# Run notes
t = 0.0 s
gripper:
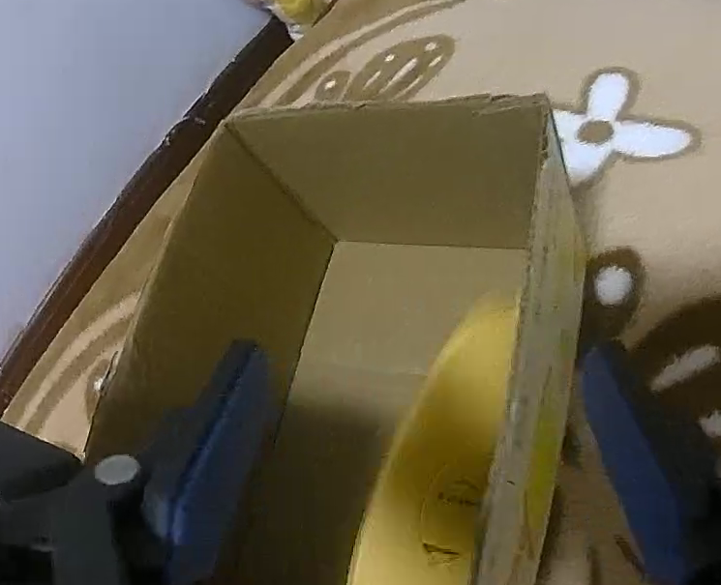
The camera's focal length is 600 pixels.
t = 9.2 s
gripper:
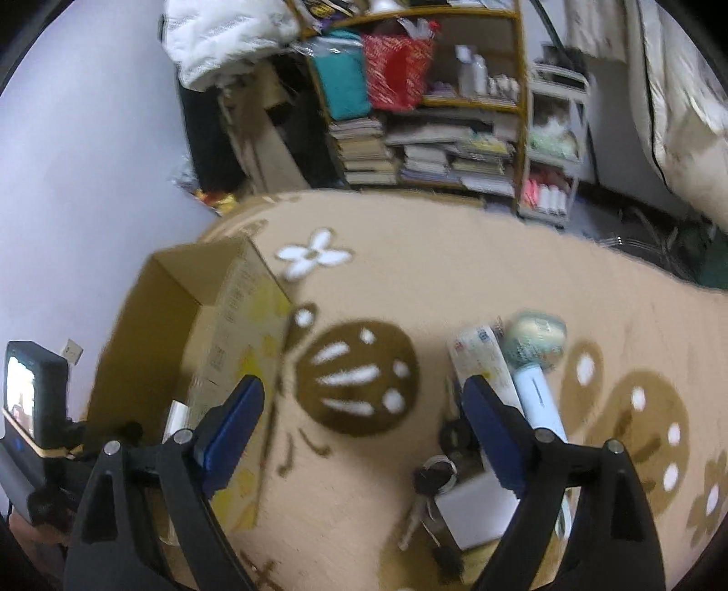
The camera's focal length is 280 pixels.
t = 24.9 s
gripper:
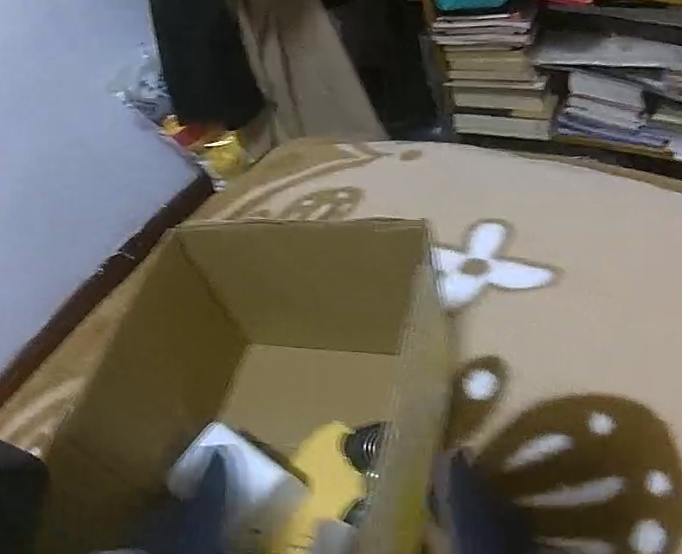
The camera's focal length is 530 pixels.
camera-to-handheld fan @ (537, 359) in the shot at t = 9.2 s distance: 197 mm
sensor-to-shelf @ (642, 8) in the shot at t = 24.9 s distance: 758 mm
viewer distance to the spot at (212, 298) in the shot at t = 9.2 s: 311 mm
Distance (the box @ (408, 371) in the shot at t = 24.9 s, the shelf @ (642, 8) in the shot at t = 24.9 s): 930 mm
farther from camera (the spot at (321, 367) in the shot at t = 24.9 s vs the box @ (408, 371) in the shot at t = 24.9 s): the spot at (321, 367) in the shot at t = 24.9 s
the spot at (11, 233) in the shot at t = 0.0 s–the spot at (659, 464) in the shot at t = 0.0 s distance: 1235 mm
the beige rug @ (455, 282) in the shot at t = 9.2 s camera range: 286 mm
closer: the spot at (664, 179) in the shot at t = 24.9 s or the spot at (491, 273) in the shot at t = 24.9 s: the spot at (491, 273) in the shot at t = 24.9 s
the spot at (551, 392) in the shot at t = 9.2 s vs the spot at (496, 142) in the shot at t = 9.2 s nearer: the spot at (551, 392) in the shot at t = 9.2 s
